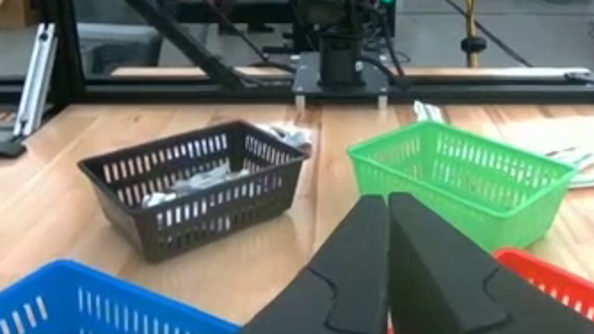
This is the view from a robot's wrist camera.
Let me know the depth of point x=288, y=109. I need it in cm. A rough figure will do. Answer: 75 cm.
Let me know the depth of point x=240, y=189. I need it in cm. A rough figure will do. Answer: 46 cm.
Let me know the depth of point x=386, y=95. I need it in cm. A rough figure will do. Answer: 75 cm.
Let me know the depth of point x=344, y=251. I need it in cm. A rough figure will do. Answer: 8 cm.
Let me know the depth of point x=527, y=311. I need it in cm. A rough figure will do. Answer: 6 cm.
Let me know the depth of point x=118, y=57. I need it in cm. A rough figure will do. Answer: 135 cm.
